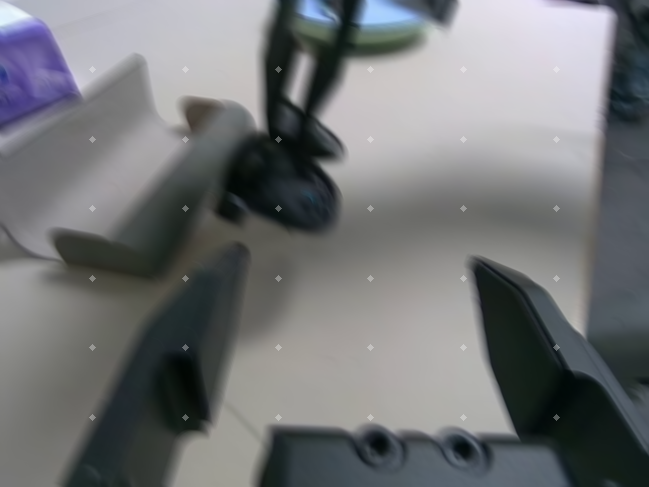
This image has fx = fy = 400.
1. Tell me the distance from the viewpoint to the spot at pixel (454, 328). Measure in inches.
8.2 inches
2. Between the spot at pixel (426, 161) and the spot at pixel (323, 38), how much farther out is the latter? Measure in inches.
5.9 inches
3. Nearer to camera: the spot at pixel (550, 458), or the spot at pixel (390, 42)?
the spot at pixel (550, 458)
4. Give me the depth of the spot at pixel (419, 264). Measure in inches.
9.3 inches
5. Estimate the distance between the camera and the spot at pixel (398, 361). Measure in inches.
7.6 inches
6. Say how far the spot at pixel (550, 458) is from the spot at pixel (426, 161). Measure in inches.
10.7 inches
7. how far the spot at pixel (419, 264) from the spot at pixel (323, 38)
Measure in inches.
13.3 inches
